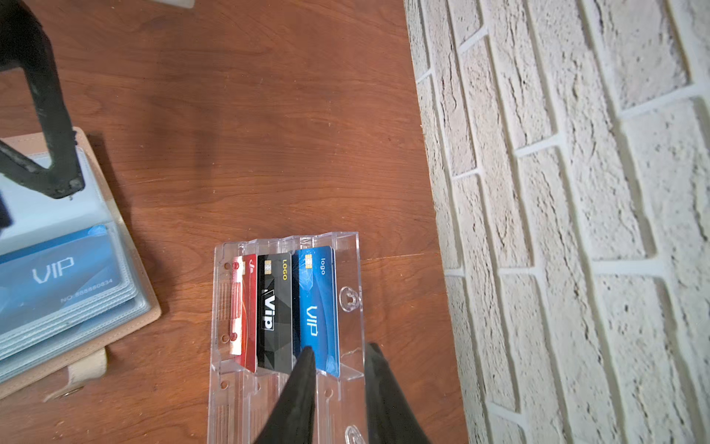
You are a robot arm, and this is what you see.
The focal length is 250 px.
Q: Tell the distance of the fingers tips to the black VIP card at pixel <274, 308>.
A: 120 mm
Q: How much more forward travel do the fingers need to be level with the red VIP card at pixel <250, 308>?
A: 94 mm
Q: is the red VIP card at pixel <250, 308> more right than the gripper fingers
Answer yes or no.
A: no
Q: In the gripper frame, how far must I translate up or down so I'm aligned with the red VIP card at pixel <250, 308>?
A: down by 70 mm
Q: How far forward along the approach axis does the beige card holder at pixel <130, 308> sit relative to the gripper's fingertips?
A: 77 mm
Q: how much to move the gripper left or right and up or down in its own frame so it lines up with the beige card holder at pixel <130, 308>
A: left by 163 mm and down by 54 mm
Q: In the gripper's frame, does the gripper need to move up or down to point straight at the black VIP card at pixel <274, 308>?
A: down
